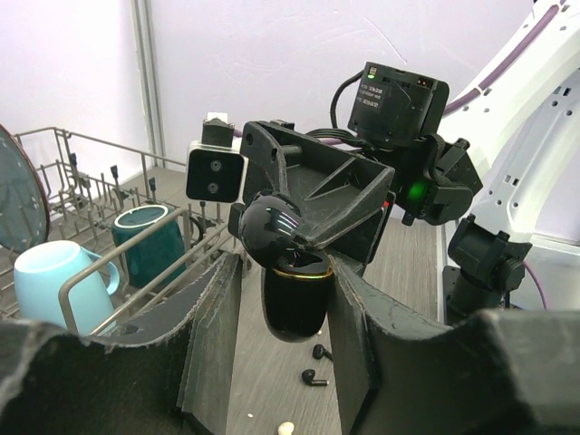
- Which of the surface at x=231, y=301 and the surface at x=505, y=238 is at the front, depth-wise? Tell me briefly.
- I'd say the surface at x=231, y=301.
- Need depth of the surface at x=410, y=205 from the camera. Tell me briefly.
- 309 mm or so.
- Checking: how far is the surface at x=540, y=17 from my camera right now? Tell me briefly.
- The depth is 320 mm.
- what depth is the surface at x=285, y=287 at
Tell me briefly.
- Close to 122 mm.
